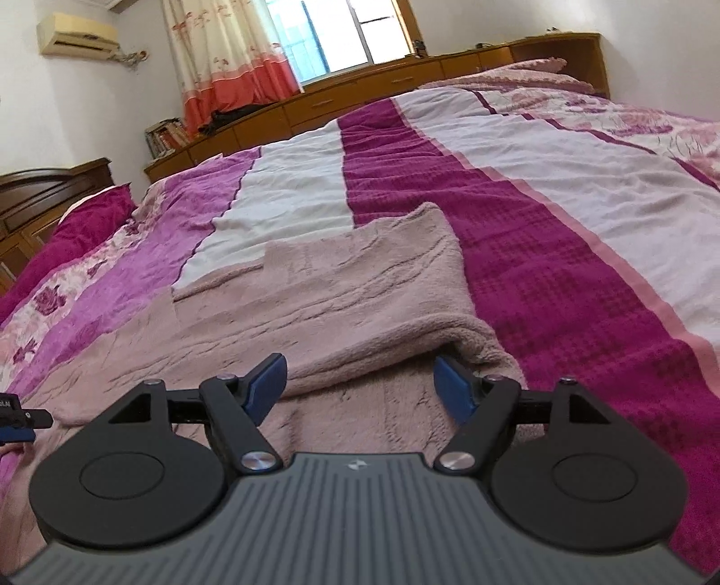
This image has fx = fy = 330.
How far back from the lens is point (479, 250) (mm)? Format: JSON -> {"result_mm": 252}
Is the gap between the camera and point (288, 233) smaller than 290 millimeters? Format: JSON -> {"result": false}
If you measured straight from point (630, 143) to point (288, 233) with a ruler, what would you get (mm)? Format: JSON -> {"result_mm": 488}
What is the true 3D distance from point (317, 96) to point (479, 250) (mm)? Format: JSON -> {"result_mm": 2256}
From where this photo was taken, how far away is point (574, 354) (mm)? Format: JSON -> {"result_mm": 143}
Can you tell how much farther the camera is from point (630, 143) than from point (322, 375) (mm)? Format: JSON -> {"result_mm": 136}
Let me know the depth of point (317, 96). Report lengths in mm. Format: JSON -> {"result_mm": 2084}
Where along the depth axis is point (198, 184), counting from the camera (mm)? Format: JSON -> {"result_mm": 984}
